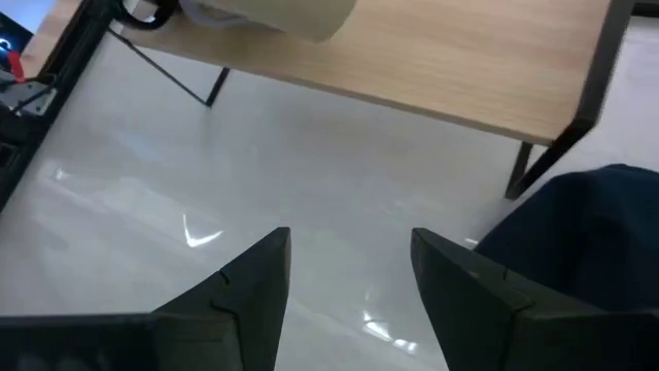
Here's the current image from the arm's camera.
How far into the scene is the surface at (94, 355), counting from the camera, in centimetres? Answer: 3.5
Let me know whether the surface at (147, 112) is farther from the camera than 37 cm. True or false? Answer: True
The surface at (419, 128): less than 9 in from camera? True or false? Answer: False
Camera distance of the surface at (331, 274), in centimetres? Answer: 36.1
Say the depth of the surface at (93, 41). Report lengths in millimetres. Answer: 587
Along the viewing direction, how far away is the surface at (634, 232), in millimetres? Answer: 244
